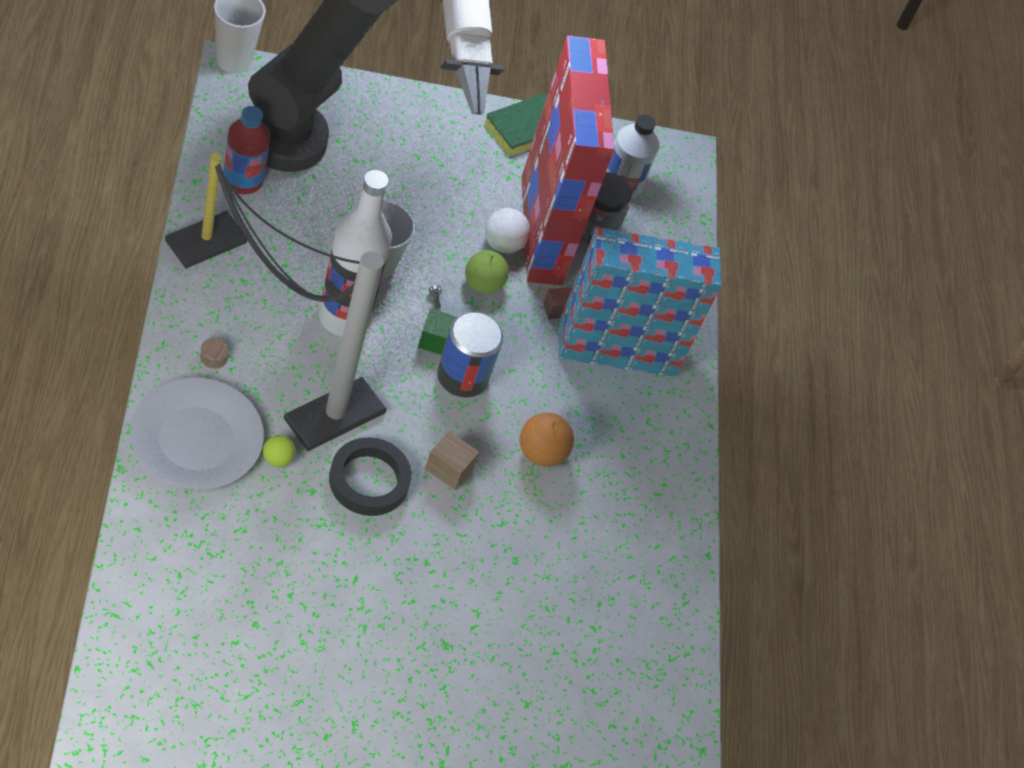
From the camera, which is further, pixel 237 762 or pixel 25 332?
pixel 25 332

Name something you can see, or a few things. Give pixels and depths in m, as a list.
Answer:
- ball (279, 451): 2.442 m

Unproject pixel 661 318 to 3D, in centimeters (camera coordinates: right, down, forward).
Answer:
(20.8, -9.1, 258.1)

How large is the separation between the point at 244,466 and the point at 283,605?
201 millimetres

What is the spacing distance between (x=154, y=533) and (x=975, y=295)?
2039 millimetres

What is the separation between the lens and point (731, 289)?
3682mm

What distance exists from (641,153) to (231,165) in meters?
0.608

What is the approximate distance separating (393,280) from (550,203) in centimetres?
25.9

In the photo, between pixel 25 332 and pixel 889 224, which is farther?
pixel 889 224

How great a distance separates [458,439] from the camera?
250.3 centimetres

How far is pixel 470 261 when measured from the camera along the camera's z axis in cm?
267.9

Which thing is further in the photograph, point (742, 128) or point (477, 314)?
point (742, 128)

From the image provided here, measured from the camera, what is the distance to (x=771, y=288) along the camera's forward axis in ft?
12.154

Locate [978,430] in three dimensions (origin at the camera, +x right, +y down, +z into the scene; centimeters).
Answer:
(90.7, 9.0, 361.3)

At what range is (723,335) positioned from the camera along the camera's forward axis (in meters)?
3.612

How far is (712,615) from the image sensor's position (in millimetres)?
2486

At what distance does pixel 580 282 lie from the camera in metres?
2.583

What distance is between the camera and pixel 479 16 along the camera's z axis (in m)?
2.498
